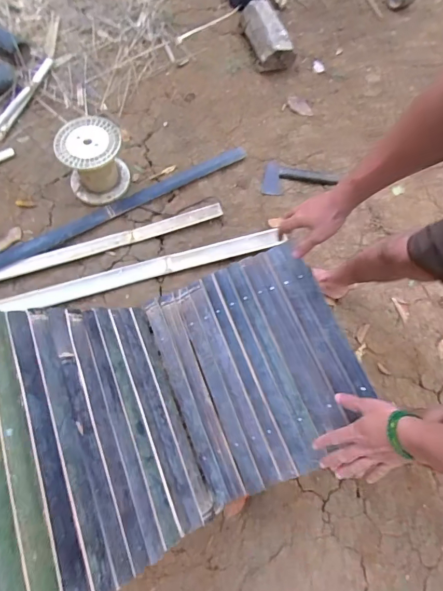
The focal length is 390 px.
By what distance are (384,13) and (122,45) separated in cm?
116.3

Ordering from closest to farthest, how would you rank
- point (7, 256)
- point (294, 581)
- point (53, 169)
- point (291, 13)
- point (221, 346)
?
point (221, 346)
point (294, 581)
point (7, 256)
point (53, 169)
point (291, 13)

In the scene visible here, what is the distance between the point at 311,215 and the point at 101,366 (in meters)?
0.441

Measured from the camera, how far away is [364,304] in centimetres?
124.8

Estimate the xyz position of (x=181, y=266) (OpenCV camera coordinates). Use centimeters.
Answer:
(-12.6, -9.6, 119.5)

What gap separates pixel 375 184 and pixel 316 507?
2.834 ft

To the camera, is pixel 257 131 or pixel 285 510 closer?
pixel 285 510

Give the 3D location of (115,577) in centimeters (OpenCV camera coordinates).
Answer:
(-14.1, 36.3, 55.5)

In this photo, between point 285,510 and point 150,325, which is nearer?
point 150,325

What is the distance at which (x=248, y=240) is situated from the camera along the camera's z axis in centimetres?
121.3

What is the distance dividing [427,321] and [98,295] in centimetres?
100.8

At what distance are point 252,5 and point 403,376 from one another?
1.515 m

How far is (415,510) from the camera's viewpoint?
1.103 metres

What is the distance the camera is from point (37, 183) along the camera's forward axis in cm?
129.7

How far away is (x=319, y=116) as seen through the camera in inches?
57.88

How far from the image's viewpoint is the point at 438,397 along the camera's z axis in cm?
118.7

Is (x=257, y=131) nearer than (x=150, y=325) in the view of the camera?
No

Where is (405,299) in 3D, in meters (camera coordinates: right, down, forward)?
(0.578, 0.004, 1.259)

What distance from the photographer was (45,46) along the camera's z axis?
1.464 meters

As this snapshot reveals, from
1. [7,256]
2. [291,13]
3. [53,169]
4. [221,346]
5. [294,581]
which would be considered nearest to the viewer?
[221,346]

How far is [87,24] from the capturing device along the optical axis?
153.2 cm

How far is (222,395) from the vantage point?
78.5 cm

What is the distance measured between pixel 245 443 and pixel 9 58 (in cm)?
163.0
